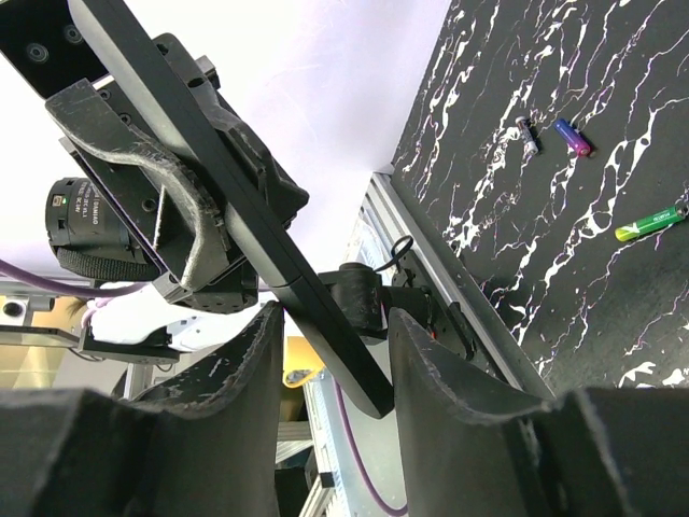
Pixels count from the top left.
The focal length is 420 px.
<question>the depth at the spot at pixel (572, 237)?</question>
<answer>354 millimeters</answer>
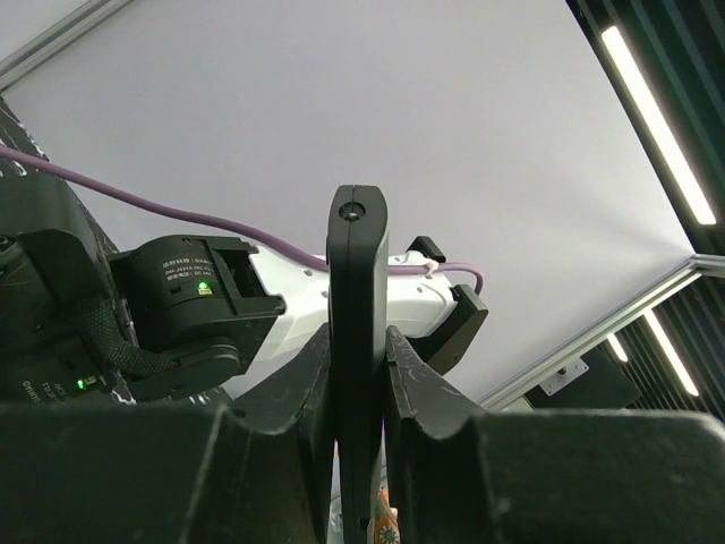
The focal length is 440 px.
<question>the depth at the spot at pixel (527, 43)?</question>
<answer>827 millimeters</answer>
